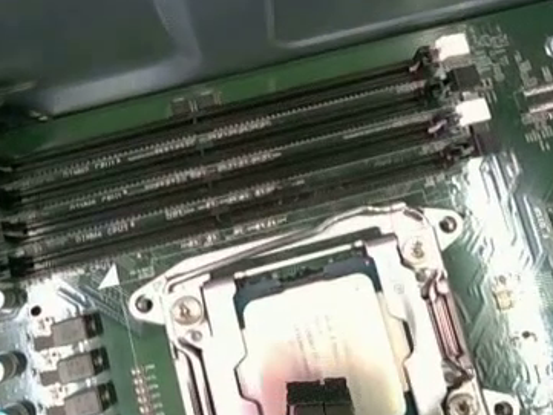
Guess how far the cpu at (313, 349) is from the lens. Write "None" for anything that's not in the picture.
0.174 metres

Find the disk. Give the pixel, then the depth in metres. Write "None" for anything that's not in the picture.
None

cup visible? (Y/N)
N

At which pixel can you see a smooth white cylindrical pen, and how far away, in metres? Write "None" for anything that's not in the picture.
None

